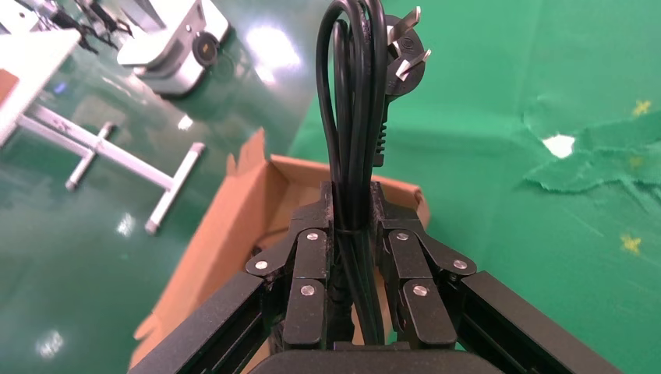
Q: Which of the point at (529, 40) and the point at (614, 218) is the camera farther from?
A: It's the point at (529, 40).
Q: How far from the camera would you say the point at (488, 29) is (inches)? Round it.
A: Close to 15 inches.
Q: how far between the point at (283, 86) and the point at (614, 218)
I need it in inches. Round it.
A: About 65 inches, straight-line.
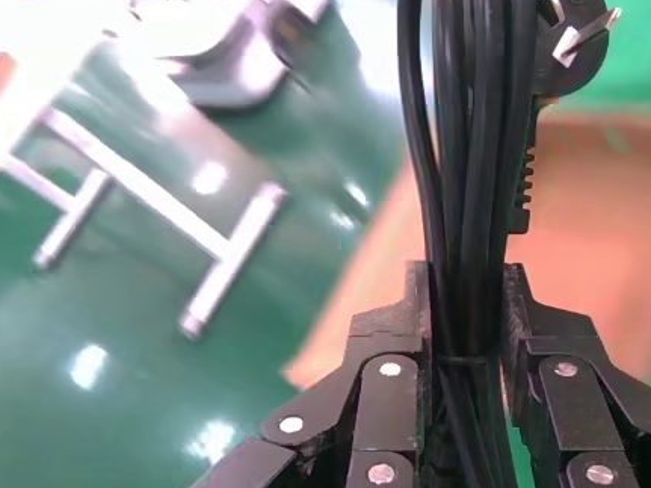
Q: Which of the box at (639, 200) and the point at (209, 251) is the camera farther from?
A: It's the point at (209, 251).
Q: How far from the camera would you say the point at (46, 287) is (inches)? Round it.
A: Close to 97 inches.
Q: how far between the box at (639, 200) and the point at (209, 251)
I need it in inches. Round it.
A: About 64 inches, straight-line.
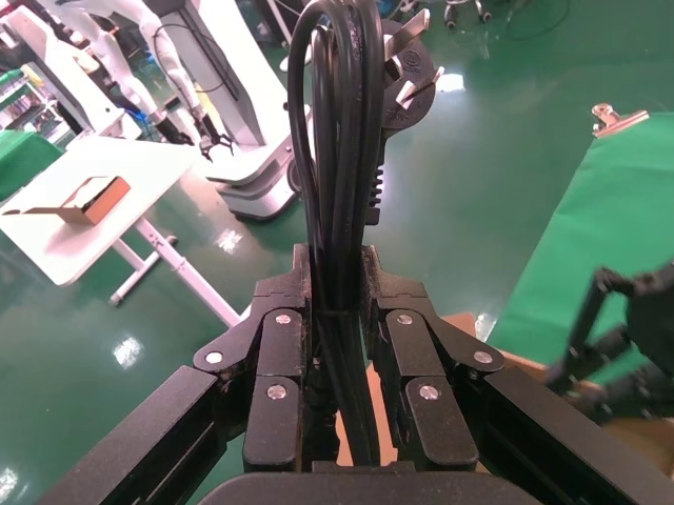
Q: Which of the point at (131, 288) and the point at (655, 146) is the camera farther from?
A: It's the point at (131, 288).
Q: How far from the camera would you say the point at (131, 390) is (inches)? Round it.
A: Close to 74 inches.
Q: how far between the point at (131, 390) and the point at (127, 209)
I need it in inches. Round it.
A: About 36 inches, straight-line.
